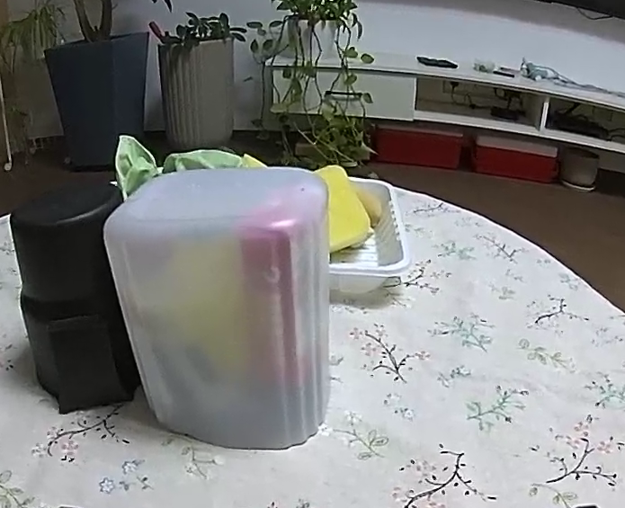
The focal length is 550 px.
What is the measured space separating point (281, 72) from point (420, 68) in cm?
49.2

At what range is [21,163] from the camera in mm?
2302

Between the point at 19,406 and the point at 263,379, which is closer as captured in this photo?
the point at 263,379

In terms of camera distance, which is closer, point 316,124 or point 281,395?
point 281,395

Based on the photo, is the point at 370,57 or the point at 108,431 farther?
the point at 370,57

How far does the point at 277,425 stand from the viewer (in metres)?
0.271

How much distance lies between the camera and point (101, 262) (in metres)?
0.285

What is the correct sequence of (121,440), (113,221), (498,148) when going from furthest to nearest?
(498,148) > (121,440) > (113,221)

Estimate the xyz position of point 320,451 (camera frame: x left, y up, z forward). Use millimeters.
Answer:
(-4, -103, 276)

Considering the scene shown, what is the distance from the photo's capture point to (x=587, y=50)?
198.5 cm

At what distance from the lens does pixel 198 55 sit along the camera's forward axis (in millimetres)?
1846

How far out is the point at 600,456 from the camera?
26.8 centimetres

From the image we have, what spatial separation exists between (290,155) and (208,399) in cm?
180.9

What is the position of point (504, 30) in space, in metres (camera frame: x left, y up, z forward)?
(-0.752, 0.935, 2.019)

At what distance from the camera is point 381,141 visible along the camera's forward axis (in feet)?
6.867

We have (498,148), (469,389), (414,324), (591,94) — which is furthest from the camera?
(498,148)

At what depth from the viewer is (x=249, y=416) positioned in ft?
0.878

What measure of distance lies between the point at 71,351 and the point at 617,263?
160.0 centimetres

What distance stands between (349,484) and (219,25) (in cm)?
194.9

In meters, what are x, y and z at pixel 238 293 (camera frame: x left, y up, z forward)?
(0.032, -0.017, 0.242)

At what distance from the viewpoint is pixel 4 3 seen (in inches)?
85.26

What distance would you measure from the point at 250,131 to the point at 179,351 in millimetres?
2056

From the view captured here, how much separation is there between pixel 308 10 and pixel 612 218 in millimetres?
1320
